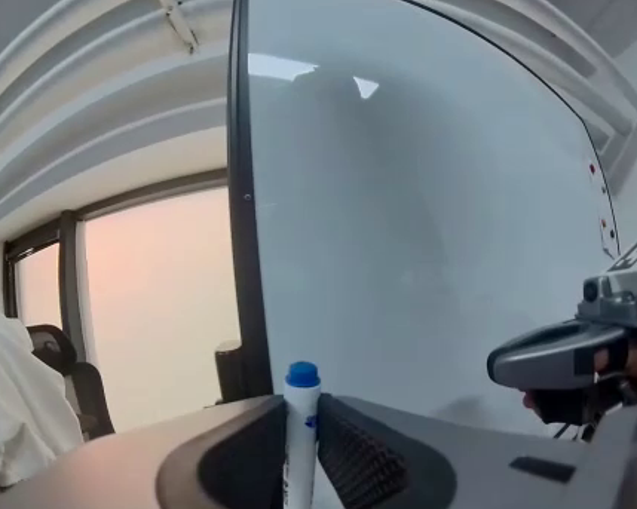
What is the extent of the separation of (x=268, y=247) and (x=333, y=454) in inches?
5.51

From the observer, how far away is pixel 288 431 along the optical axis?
0.279 ft

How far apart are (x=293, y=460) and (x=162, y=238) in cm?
117.5

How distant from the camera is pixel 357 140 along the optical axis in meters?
0.20

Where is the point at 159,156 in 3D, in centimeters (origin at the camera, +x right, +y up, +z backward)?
(-63.0, 42.3, -76.4)

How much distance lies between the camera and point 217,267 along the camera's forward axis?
96.4 cm

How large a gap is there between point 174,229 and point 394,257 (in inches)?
43.39

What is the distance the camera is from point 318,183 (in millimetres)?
186

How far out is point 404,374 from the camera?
0.593 feet

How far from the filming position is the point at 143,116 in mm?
699

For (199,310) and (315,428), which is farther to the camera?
(199,310)

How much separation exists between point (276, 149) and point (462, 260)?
20.6cm

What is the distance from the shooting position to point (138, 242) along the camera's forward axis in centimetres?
94.6

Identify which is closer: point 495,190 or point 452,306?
point 452,306

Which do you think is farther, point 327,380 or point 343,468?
point 327,380

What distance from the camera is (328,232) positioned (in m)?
0.18

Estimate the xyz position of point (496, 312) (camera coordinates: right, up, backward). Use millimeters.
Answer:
(207, -60, -220)

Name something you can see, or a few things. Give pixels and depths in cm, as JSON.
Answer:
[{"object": "blue cap", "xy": [302, 376], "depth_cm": 9.2}]
